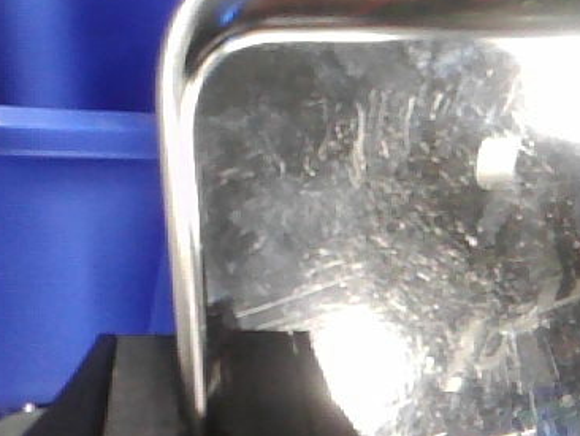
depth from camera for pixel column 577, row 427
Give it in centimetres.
19.4 centimetres.
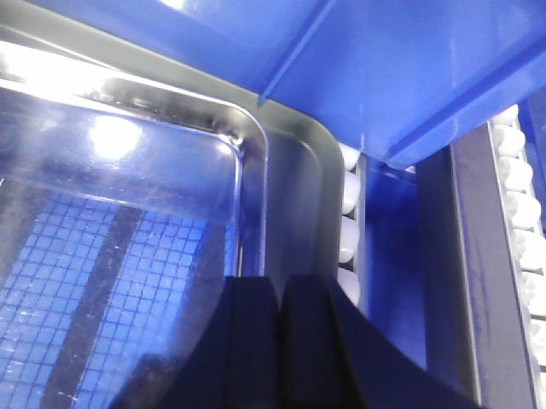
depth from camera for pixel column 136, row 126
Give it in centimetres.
24.7 centimetres.
